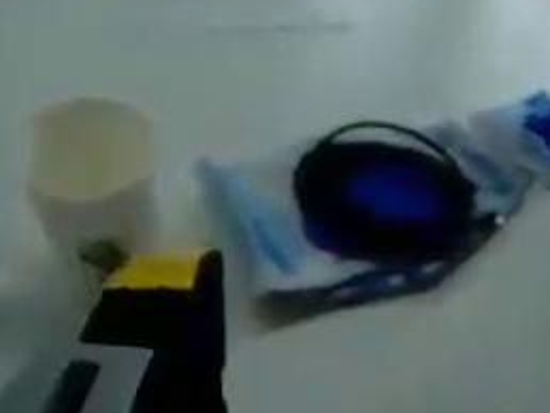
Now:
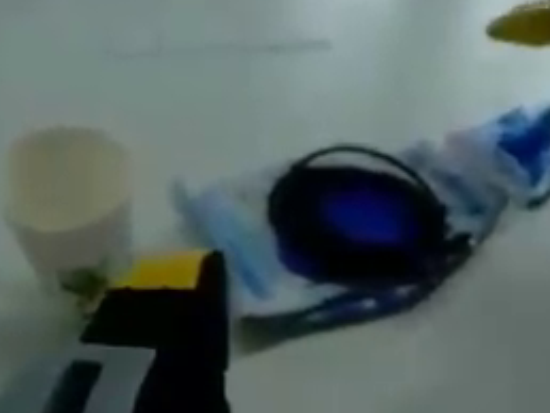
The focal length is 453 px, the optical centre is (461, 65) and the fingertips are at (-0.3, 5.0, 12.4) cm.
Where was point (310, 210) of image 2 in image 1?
[336, 186]
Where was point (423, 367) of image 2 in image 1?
[445, 347]
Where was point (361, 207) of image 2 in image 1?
[387, 183]
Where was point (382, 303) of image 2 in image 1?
[409, 279]
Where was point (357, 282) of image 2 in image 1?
[383, 258]
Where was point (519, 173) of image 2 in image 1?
[545, 153]
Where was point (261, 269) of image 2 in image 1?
[286, 244]
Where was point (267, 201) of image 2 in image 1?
[293, 176]
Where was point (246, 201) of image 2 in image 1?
[271, 175]
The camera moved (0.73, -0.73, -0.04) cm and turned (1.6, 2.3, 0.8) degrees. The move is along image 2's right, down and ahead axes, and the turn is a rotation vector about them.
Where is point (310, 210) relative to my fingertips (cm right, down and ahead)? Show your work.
In image 1: (336, 186)
Lens distortion: too large to triangulate
Depth ≈ 26.1 cm
Right of the camera ≈ -9.4 cm
Down from the camera ≈ 9.0 cm
Offset = (right, down, depth) − fingertips = (-9.4, 9.0, 26.1) − (-0.3, 5.0, 12.4) = (-9.1, 4.0, 13.7) cm
Would closing now pinch that exact spot? no
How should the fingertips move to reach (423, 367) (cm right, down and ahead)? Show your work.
In image 1: (445, 347)
Lens distortion: too large to triangulate
Depth ≈ 19.5 cm
Right of the camera ≈ -2.0 cm
Down from the camera ≈ 15.6 cm
Offset = (right, down, depth) − fingertips = (-2.0, 15.6, 19.5) − (-0.3, 5.0, 12.4) = (-1.7, 10.6, 7.1) cm
Would closing now pinch that exact spot? no
